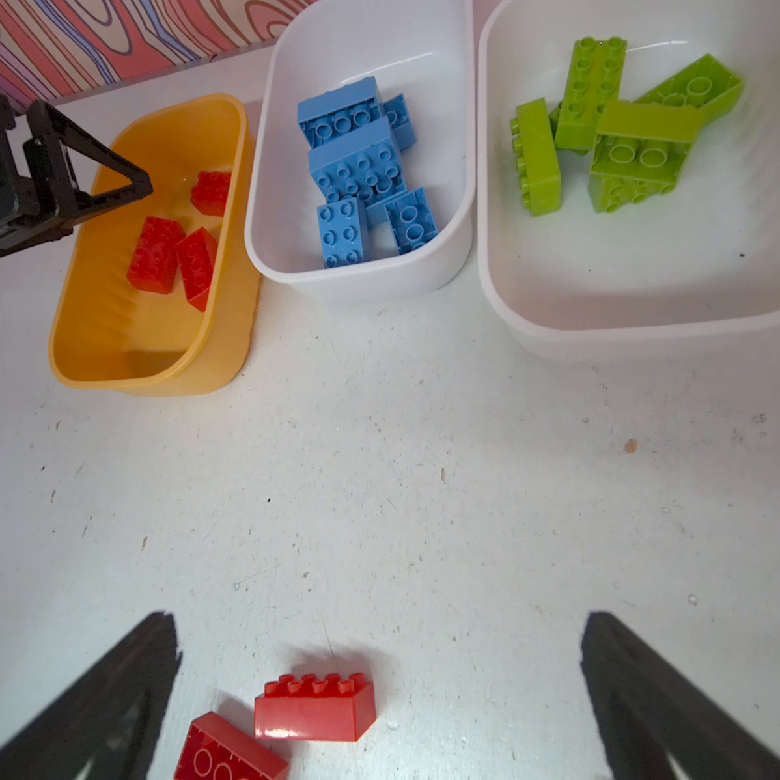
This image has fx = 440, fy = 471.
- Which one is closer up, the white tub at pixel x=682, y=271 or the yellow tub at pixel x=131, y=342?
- The white tub
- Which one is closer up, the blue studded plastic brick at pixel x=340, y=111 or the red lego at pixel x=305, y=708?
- The red lego
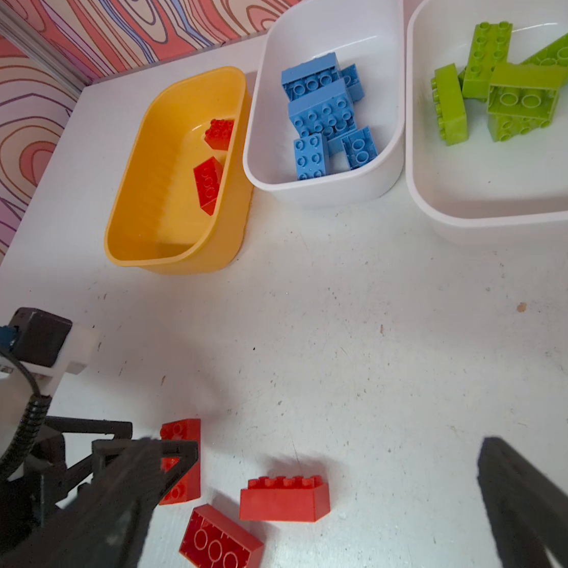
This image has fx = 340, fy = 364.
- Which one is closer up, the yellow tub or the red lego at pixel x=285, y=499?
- The red lego
